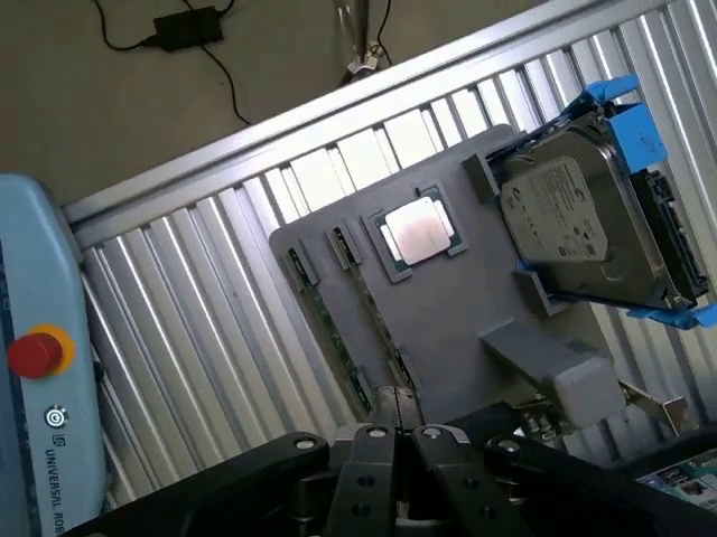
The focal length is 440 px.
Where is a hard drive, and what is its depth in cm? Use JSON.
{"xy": [583, 224], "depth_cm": 23.5}
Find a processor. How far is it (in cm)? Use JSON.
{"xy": [421, 235], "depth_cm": 32.7}
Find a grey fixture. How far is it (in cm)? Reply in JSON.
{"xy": [461, 324], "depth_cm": 34.4}
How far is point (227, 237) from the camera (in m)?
0.351
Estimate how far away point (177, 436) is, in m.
0.357
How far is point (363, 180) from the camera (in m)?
0.346
